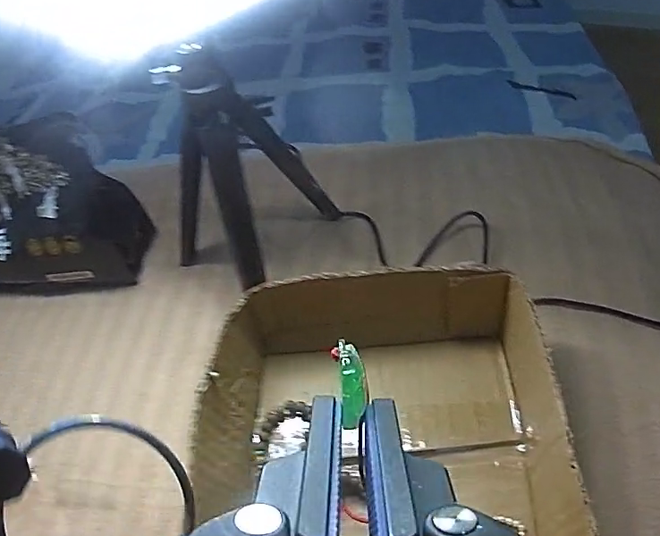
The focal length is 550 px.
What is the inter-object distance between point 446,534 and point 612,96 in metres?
0.59

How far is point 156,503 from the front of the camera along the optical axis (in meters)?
0.30

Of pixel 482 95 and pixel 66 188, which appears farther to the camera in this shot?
pixel 482 95

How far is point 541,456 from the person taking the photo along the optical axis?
0.838 ft

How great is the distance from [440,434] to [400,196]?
0.22m

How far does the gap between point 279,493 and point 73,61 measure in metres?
1.01

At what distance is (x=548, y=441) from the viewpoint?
0.25m

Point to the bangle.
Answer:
(188, 474)

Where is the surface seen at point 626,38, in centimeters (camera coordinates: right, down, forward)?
(83.4, -65.0, 129.5)

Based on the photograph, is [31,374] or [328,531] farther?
[31,374]

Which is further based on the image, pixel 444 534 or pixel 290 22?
pixel 290 22

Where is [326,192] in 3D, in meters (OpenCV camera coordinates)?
(-0.003, -0.065, 0.471)

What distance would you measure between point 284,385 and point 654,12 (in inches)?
63.86

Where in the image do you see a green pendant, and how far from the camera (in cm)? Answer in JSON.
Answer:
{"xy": [351, 376], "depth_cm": 13.3}

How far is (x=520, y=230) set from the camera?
0.41 m

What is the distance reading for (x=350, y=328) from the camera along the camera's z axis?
1.110ft

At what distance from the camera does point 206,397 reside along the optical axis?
27.6cm

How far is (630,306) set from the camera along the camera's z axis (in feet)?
1.12

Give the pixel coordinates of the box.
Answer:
[553,363]

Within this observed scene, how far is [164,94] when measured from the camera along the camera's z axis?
689mm
